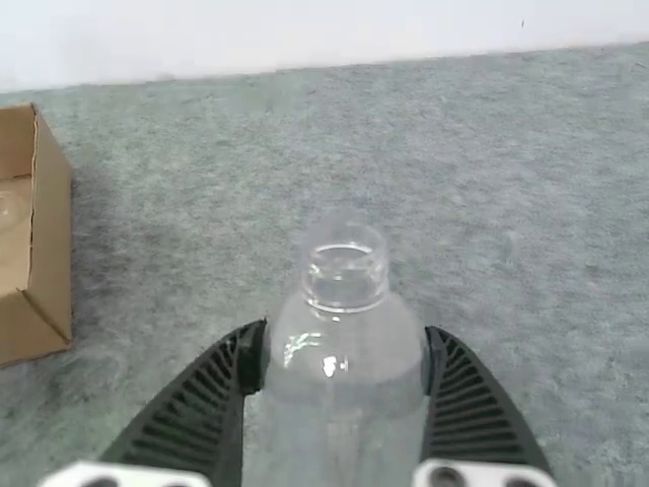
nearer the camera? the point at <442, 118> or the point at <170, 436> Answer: The point at <170, 436>
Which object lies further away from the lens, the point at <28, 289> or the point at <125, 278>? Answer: The point at <125, 278>
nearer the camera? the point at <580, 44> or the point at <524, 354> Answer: The point at <524, 354>
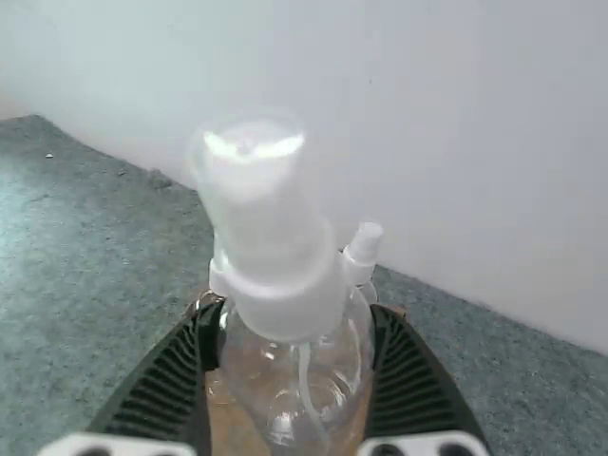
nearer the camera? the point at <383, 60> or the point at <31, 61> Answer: The point at <383, 60>
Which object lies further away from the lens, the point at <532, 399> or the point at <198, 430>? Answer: The point at <532, 399>
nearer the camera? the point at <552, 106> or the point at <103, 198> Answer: The point at <552, 106>
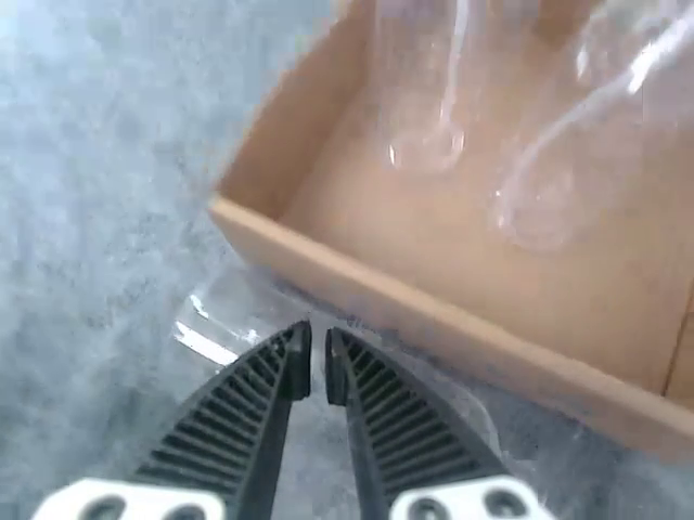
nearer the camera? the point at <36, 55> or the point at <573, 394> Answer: The point at <573, 394>
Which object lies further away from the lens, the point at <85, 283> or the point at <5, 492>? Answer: The point at <85, 283>
